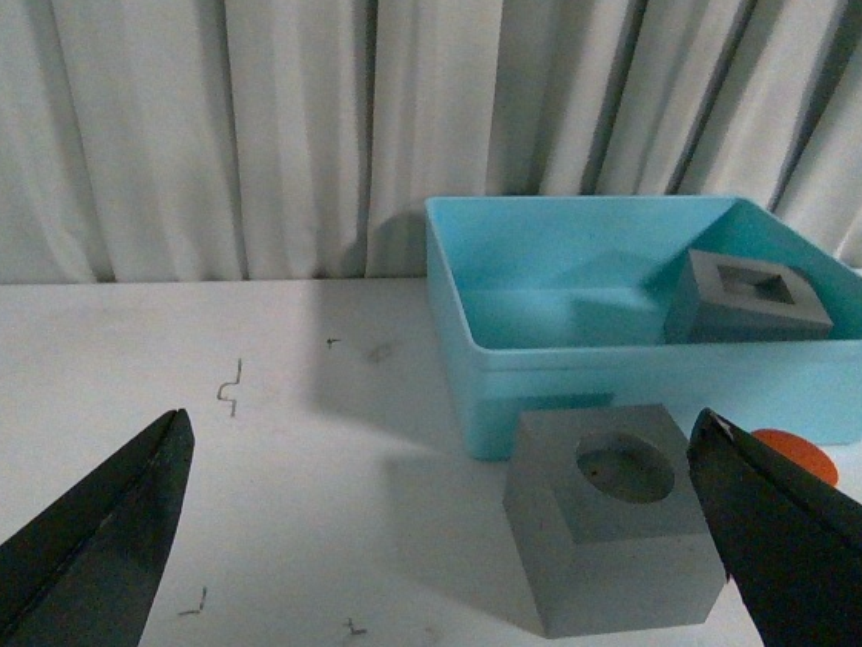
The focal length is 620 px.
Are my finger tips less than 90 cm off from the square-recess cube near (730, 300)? Yep
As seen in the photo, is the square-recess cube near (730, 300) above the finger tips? Yep
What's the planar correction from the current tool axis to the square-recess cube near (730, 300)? Right by 26.4 cm, down by 17.1 cm
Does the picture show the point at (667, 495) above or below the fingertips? Below
